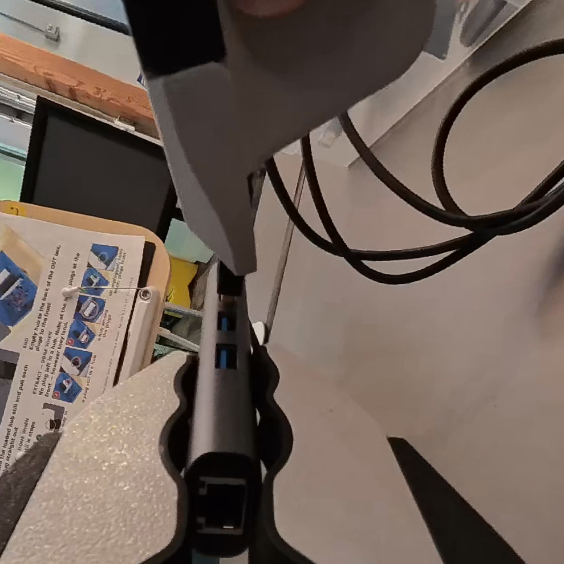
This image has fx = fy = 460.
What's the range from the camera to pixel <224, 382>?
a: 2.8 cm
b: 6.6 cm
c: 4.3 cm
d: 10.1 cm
d
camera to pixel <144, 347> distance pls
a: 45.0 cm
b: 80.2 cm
a
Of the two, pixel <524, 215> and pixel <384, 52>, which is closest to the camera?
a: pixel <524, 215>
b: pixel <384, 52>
b
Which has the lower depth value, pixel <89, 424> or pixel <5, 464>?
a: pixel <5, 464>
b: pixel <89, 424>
b
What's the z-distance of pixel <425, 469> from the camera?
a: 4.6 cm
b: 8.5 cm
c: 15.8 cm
b
